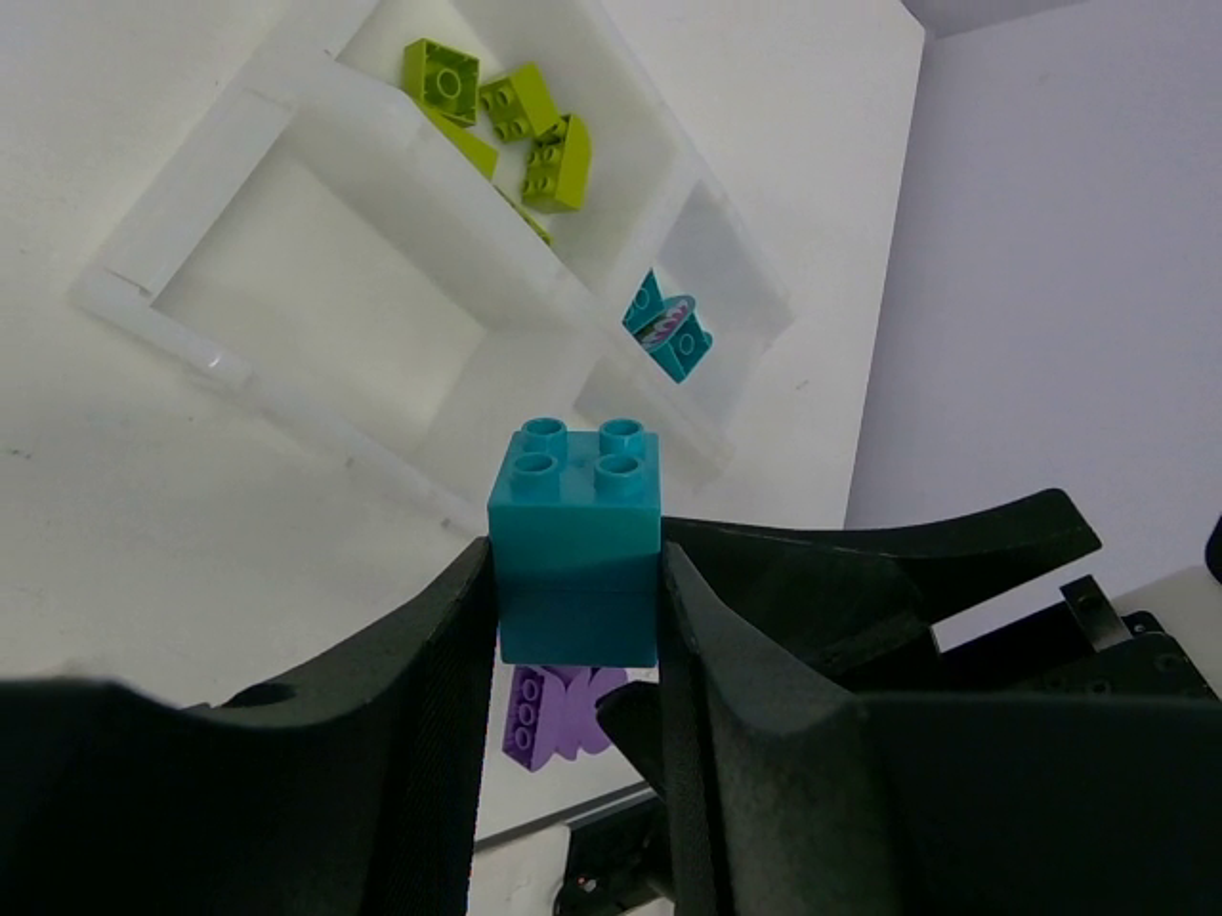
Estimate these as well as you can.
- How big is the teal lego near x=575, y=504 along its longest side (centimetres)?
- About 4.6 centimetres
- Let's figure out how wide the teal lego near x=575, y=504 is. Report lengths in centimetres.
- About 3.0 centimetres
